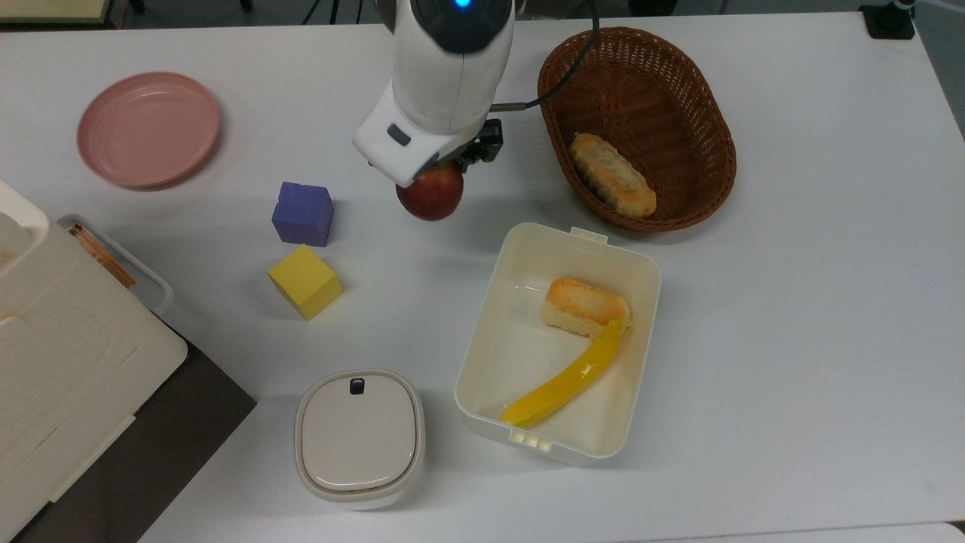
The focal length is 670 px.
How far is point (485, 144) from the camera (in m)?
0.704
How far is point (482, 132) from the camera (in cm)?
69.2
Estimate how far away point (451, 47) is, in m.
0.445
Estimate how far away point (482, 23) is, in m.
0.443
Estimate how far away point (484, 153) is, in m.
0.730
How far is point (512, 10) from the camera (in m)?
0.453
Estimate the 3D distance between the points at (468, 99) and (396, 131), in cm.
9.3
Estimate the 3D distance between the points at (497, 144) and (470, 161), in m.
0.059
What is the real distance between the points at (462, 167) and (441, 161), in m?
0.118
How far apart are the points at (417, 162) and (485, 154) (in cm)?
17.0
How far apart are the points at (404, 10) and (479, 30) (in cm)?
5.1
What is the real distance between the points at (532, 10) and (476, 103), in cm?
9.7
